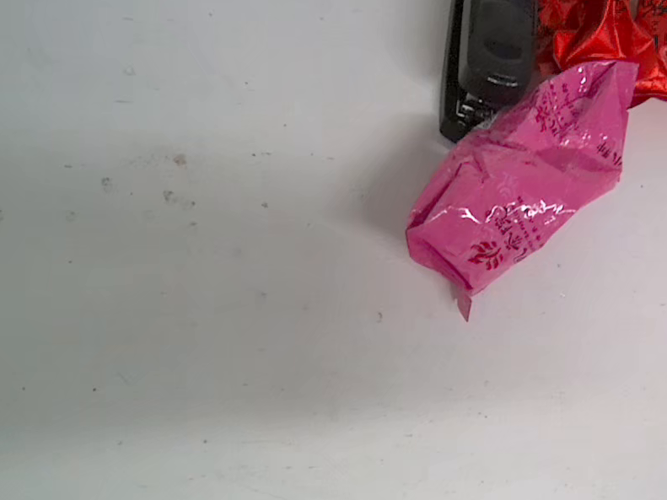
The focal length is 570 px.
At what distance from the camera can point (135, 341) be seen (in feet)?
0.780

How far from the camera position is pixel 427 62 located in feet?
0.898

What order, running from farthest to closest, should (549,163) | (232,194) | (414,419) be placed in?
(232,194), (414,419), (549,163)

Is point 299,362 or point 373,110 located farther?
point 373,110

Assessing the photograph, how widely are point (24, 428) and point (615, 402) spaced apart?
23.6cm

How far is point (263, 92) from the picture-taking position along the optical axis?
26.6 centimetres

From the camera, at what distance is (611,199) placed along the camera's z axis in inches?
10.31

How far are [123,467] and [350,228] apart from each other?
0.121m

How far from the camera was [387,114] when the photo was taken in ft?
0.873

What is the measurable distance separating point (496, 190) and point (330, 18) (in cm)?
11.7

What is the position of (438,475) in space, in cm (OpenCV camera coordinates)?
(4.4, 8.9, 22.7)

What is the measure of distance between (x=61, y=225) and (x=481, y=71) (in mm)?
169

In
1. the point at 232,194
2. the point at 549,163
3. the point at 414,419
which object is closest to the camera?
the point at 549,163

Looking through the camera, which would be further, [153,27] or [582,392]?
[153,27]

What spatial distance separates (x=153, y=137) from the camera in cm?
25.9

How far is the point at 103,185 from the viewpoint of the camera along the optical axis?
25.3 centimetres

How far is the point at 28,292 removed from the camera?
9.51 inches

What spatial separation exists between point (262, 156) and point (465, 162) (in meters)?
0.089

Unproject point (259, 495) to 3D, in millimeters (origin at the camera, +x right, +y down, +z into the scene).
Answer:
(-27, 90, 224)

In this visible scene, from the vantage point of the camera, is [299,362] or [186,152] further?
[186,152]

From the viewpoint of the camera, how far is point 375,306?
0.244m

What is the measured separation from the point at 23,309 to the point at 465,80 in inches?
7.23

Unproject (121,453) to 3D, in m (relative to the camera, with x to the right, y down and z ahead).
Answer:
(-0.074, 0.071, 0.228)
